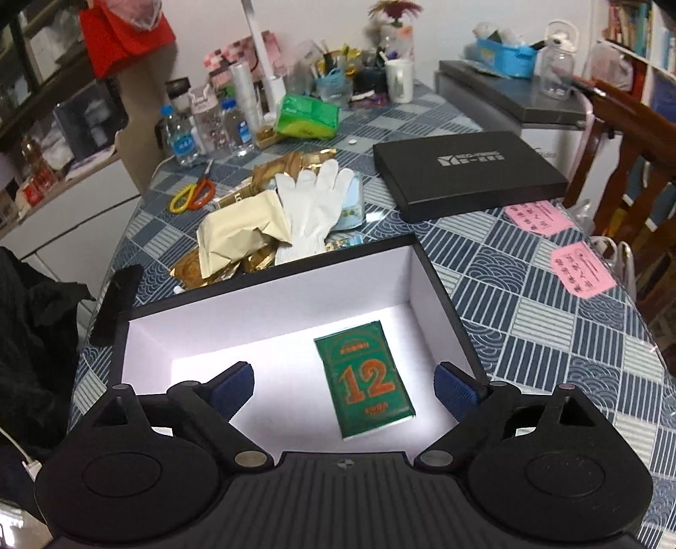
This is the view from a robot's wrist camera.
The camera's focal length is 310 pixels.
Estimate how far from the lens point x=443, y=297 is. 246 millimetres
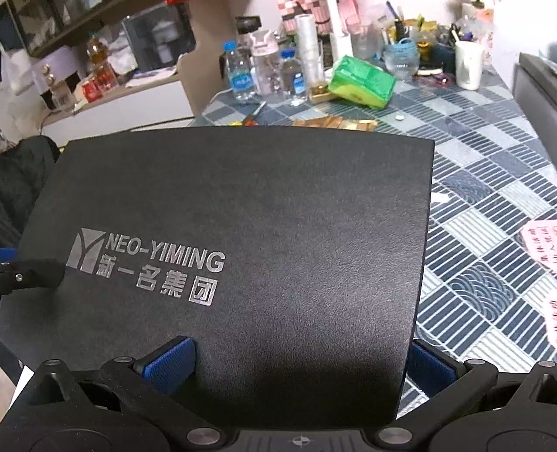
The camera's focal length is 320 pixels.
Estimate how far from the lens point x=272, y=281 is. 141 millimetres
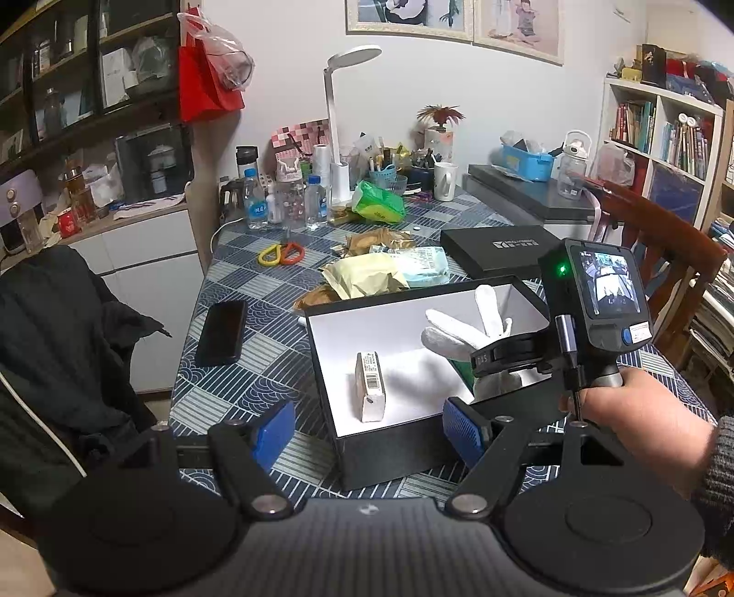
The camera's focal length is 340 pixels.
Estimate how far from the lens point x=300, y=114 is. 1088 millimetres
